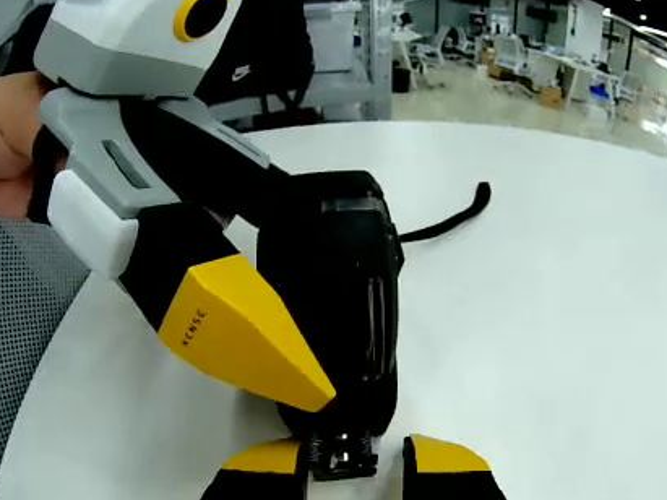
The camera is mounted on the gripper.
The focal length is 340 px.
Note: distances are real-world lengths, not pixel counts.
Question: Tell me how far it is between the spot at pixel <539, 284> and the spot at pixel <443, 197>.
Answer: Around 4.4 inches, point to point.

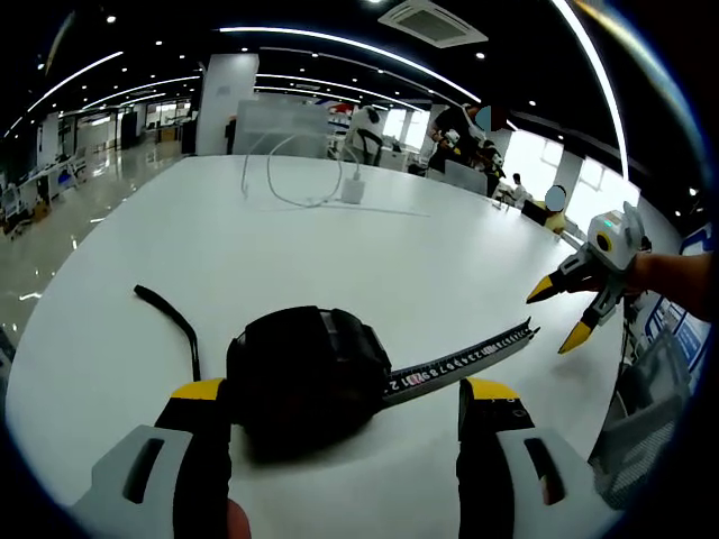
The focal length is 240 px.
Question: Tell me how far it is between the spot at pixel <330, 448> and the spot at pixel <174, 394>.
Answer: Around 4.0 inches, point to point.

